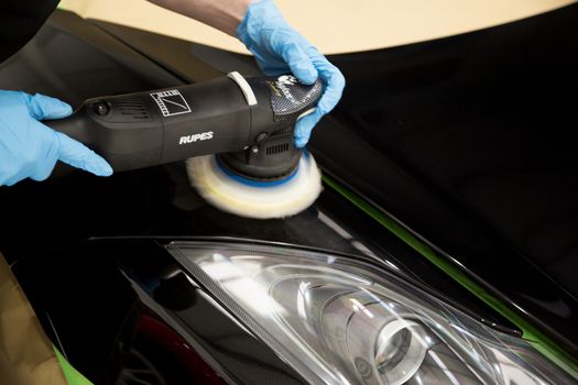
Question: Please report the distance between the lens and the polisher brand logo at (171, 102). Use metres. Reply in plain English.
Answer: 1.23 m.

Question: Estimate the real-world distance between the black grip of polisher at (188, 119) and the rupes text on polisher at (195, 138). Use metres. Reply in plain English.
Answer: ~0.03 m

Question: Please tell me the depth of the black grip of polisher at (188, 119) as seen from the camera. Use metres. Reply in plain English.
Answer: Its depth is about 1.23 m.

